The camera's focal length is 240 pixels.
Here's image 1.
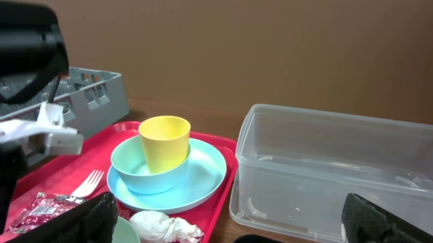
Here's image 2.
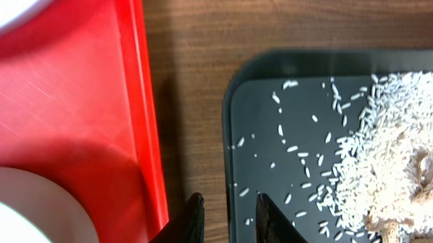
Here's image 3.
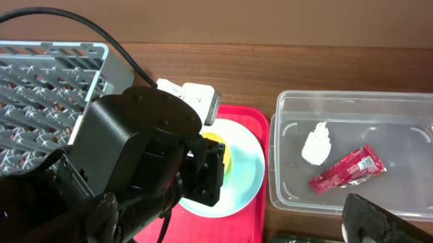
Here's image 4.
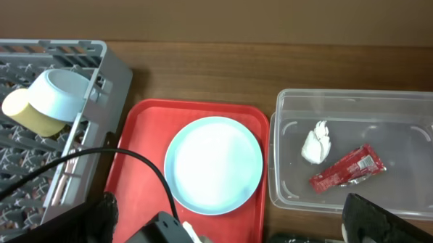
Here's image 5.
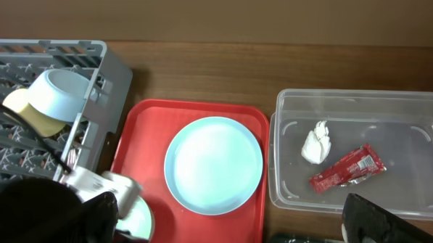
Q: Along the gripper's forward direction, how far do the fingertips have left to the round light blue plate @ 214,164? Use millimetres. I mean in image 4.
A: 305 millimeters more.
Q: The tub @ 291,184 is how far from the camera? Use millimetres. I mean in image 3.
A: I'd estimate 429 millimeters.
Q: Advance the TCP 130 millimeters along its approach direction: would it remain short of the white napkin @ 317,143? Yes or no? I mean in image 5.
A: yes
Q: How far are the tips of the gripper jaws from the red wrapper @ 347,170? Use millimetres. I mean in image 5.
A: Looks like 383 millimeters.
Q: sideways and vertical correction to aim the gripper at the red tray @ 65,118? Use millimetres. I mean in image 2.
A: 85 millimeters left and 20 millimeters up, roughly.
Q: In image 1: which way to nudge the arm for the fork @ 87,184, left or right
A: Left, judging by the image.
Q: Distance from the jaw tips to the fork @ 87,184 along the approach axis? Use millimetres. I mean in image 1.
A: It's 206 millimeters.
